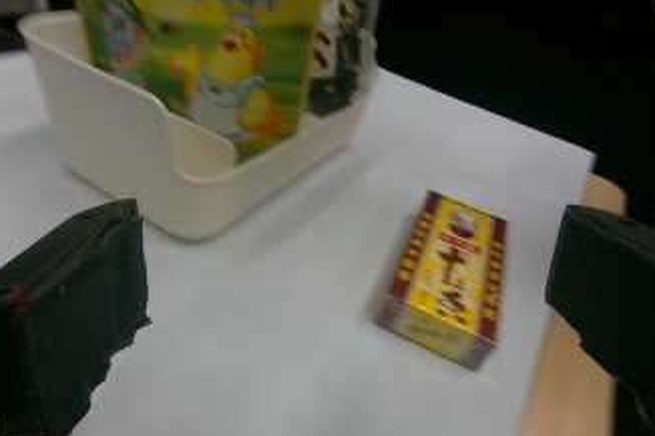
| breadth of the box at (439,310) (millimeters) | 57 |
| depth at the box at (439,310) (millimeters) | 222 |
